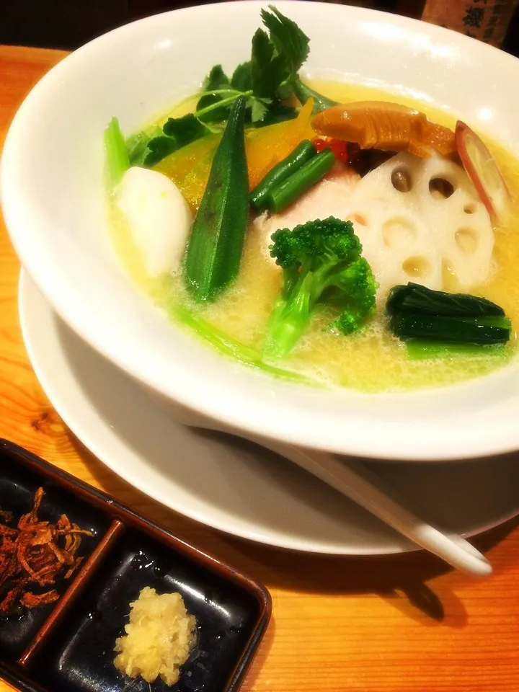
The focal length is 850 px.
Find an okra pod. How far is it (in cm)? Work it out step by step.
Location: (220, 216)
Opposite edges: (205, 300), (242, 96)
Size in the image = √((242 - 205)² + (300 - 96)²) = 207 px
Actual size ≈ 7.9 cm
Depth = focal length · actual size / size in the image = 850 · 7.9 / 207 = 32.4 cm
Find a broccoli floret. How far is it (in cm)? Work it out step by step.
Location: (318, 281)
Opposite edges: (282, 356), (346, 222)
Size in the image = √((346 - 282)² + (356 - 222)²) = 148 px
Actual size ≈ 5.3 cm
Depth = focal length · actual size / size in the image = 850 · 5.3 / 148 = 30.4 cm
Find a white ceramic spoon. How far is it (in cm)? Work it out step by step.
Location: (378, 503)
Opposite edges: (196, 423), (490, 570)
Size in the image = √((490 - 196)² + (570 - 423)²) = 329 px
Actual size ≈ 10.4 cm
Depth = focal length · actual size / size in the image = 850 · 10.4 / 329 = 26.9 cm
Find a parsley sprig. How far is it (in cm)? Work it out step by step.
Location: (244, 83)
Opposite edges: (132, 163), (309, 40)
Size in the image = √((309 - 132)² + (163 - 40)²) = 216 px
Actual size ≈ 9.6 cm
Depth = focal length · actual size / size in the image = 850 · 9.6 / 216 = 37.8 cm
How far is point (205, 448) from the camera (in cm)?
30.4
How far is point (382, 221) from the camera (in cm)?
32.8
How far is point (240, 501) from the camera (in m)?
0.29
